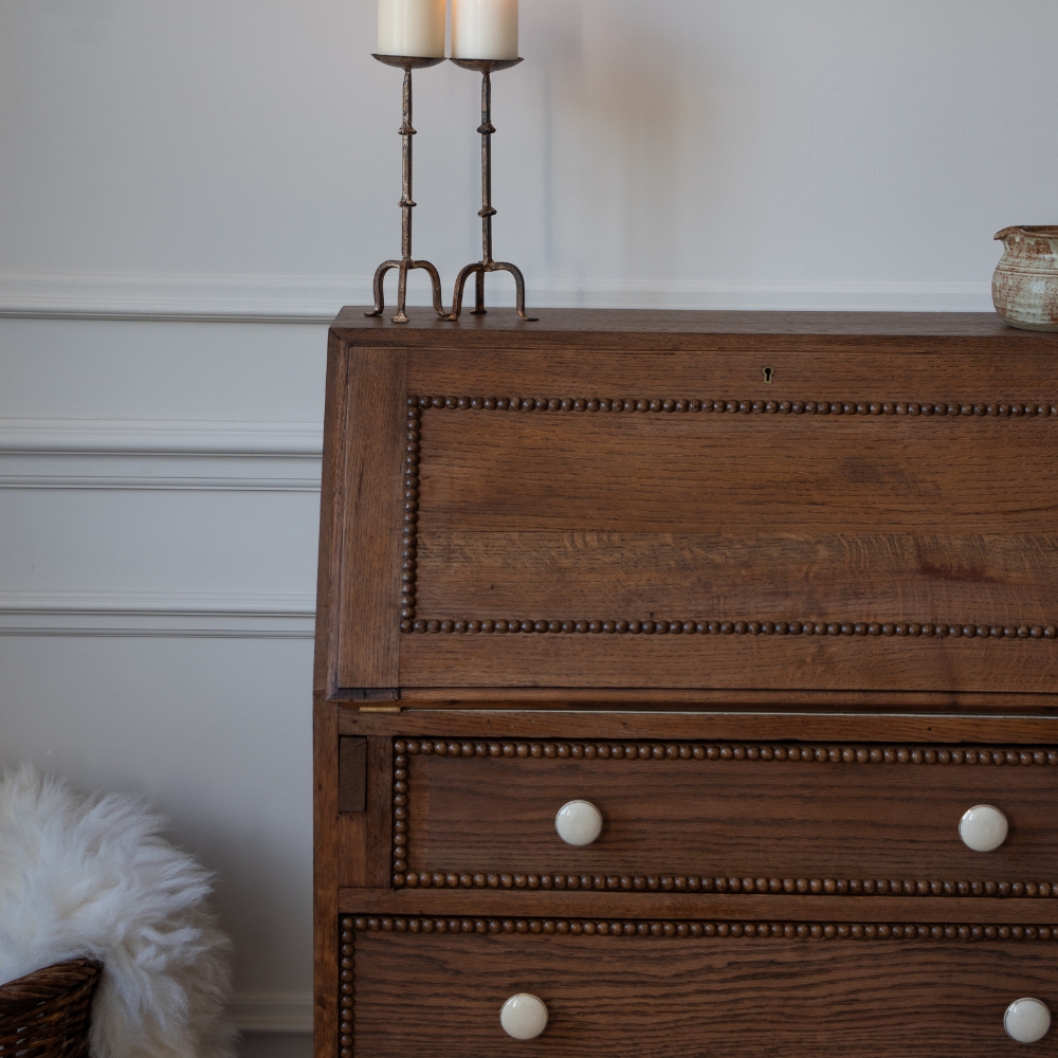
Could you estimate how far the surface at <265, 33> is from the camera (feet)? No need to be exact.
6 ft, roughly.
Could you estimate how far the wrought iron candlestick at pixel <406, 203> is from the camera (feet)? No need to be exact.
5 ft, roughly.
Could you estimate how far the surface at <689, 700> is from the camera (feet)? No need to be exact.
5 ft, roughly.
Could you estimate how far the surface at <1047, 615> is from the camera (feet)? No need to be exact.
5 ft, roughly.
Could you estimate how far the surface at <580, 41> is from the camera (feet)? No need to be exact.
6 ft, roughly.
